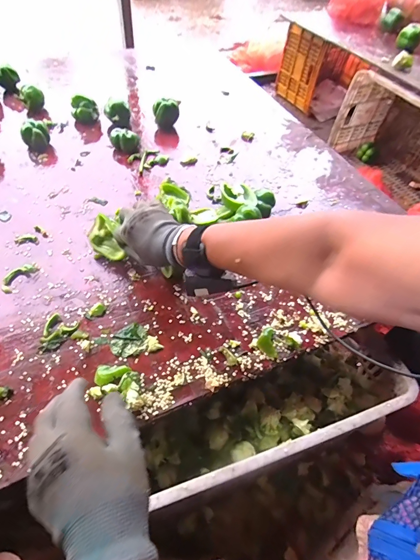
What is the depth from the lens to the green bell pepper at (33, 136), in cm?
72.8
